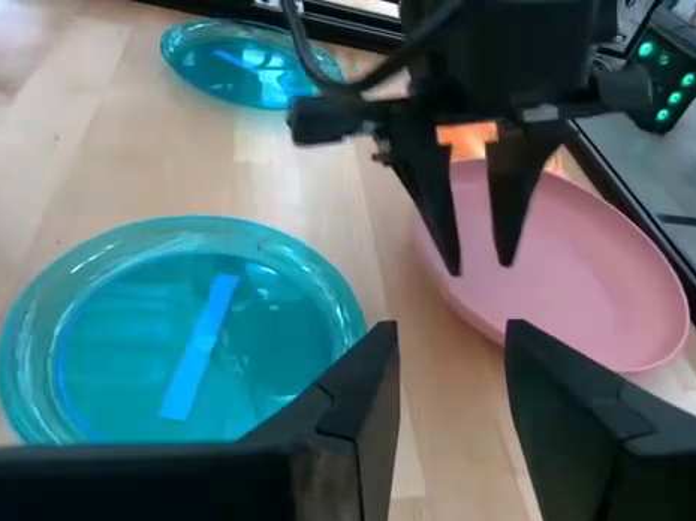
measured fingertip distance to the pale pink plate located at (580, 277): 0.28 meters
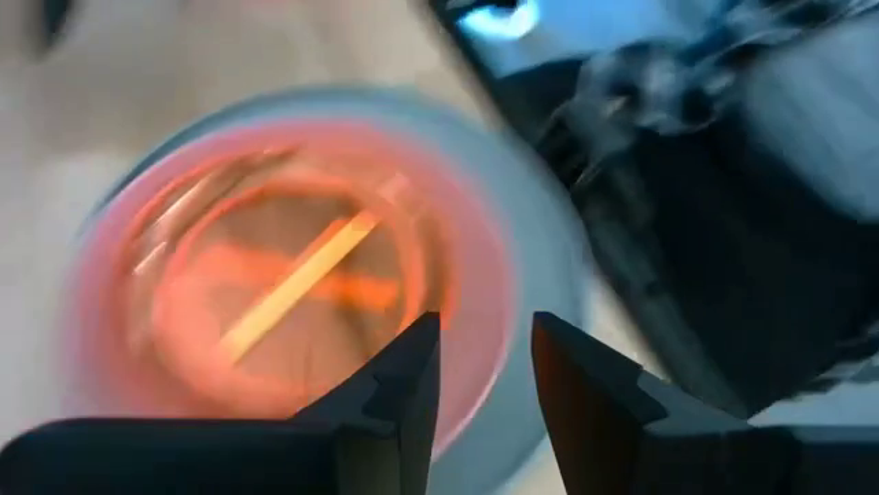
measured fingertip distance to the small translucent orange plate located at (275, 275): 0.14 meters
